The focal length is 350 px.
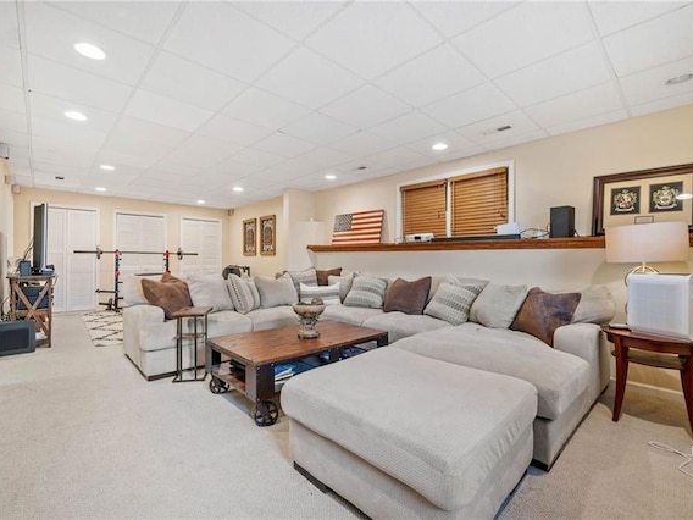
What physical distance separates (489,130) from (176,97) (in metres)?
2.90

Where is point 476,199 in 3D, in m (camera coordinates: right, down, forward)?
(1.61, -0.75, 4.36)

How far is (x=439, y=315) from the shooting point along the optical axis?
11.9ft

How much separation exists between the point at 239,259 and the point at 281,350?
262 inches

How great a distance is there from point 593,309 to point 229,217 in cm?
830

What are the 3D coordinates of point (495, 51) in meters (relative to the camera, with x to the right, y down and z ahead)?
(0.93, -1.31, 2.20)

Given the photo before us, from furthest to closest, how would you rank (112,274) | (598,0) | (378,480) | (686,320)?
(112,274) > (686,320) > (598,0) > (378,480)

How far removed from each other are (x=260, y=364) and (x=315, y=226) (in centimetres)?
419

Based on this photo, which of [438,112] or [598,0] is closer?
[598,0]

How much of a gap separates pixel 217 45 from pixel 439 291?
2966mm

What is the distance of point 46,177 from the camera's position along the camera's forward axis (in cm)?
565

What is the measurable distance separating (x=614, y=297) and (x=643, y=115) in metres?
1.64

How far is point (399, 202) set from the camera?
5178 mm

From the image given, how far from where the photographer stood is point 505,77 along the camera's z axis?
2.51 metres

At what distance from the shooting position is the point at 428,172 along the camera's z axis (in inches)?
190

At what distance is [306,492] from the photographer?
166cm

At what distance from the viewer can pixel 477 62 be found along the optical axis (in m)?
2.32

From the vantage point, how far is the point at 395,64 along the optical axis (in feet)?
7.62

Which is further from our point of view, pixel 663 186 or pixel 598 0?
pixel 663 186

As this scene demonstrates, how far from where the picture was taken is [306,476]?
177cm

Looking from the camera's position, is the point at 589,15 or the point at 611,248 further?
the point at 611,248

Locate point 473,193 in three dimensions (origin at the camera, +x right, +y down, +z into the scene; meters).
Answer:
(1.59, -0.83, 4.38)

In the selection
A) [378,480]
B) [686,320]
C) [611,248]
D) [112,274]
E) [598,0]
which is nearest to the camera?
[378,480]
